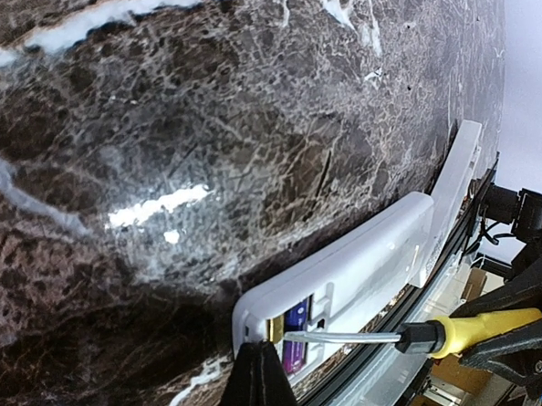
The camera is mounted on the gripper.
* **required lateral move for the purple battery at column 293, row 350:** right
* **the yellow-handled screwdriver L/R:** right
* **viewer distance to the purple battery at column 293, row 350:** 0.104 meters
